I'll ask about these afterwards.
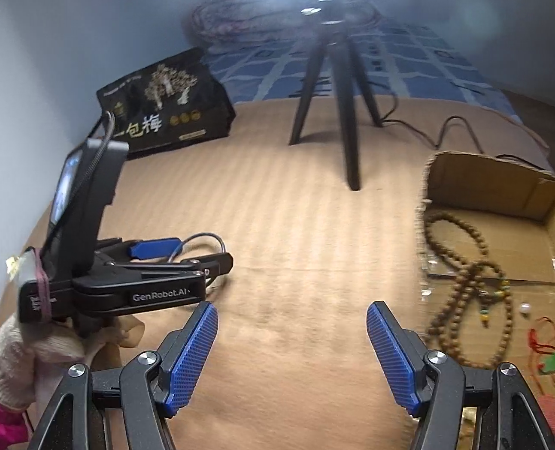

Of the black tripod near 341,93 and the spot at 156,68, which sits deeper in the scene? spot at 156,68
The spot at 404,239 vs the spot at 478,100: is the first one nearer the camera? yes
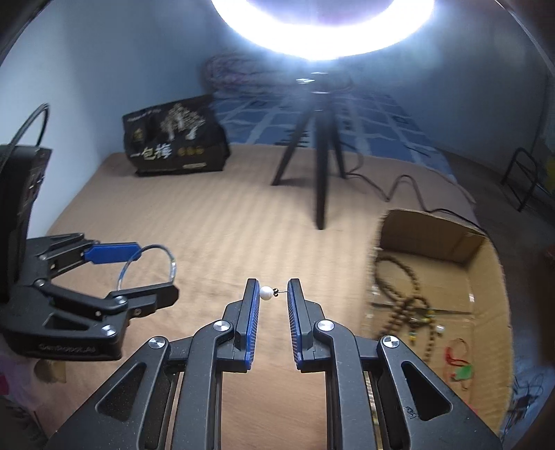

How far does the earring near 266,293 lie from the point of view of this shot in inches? 4.8
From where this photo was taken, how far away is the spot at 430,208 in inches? 11.6
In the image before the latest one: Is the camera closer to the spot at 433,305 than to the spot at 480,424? no
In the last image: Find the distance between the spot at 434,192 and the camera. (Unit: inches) 12.7
